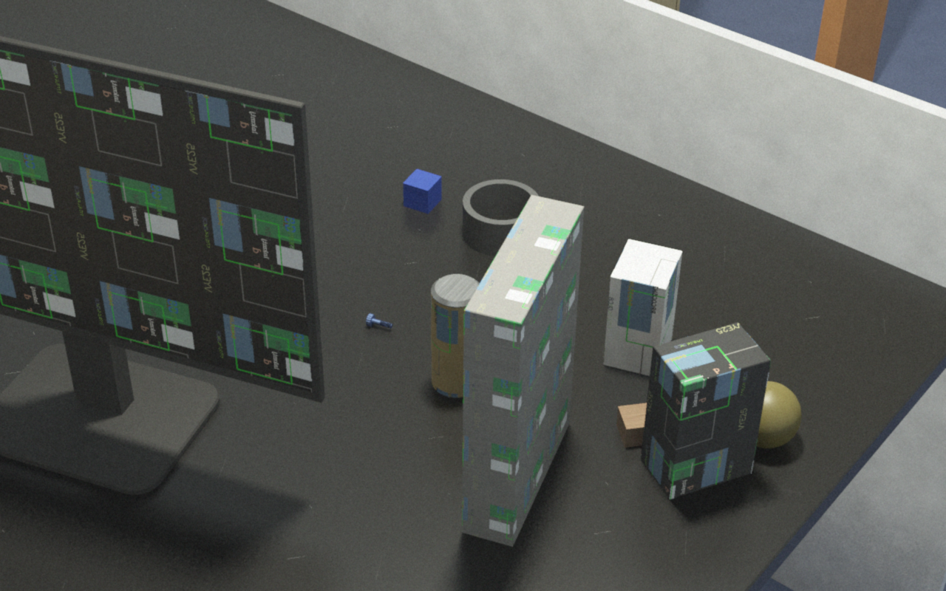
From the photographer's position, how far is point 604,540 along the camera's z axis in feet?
4.962

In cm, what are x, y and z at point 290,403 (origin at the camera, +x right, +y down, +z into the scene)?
(-19.4, 11.5, 165.9)

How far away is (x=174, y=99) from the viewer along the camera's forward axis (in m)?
1.324

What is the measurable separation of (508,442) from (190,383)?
1.372 feet

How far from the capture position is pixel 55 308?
5.076 ft

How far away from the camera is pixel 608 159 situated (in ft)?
6.649

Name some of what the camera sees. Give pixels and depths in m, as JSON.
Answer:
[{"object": "box", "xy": [641, 305], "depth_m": 1.643}, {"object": "monitor", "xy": [147, 257], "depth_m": 1.454}]

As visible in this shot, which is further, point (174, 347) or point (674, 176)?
point (674, 176)

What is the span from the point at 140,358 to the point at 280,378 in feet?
0.949

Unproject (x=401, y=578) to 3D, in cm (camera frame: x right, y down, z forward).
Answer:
(-6.7, 26.7, 147.3)

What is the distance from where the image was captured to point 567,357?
1.551 m

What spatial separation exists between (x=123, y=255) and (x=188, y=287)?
7.0 centimetres

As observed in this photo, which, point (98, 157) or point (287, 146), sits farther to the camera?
point (98, 157)

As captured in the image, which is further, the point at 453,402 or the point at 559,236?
the point at 453,402

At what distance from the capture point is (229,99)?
51.27 inches

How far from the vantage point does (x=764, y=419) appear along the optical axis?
5.150ft

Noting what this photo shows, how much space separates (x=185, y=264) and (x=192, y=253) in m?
0.019

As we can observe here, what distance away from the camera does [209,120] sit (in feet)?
4.344
